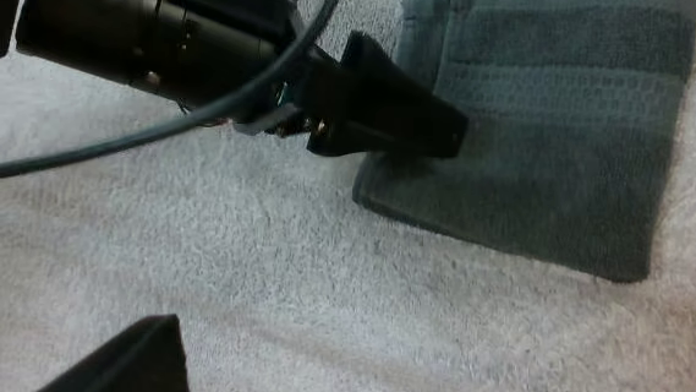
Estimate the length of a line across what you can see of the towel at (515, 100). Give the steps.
Real size: about 14.0 cm
Endpoints: (417, 80), (672, 133)
Apparent size = sqrt((672 - 417)^2 + (133 - 80)^2) = 260 px
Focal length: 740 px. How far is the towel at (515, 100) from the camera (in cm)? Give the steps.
Distance = focal length * real size / apparent size = 740 * 14.0 / 260 = 39.8 cm
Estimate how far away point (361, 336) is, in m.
0.404
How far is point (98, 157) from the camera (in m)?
0.505
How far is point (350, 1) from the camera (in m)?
0.455
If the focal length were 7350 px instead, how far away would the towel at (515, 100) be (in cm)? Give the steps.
Distance = focal length * real size / apparent size = 7350 * 14.0 / 260 = 395.8 cm
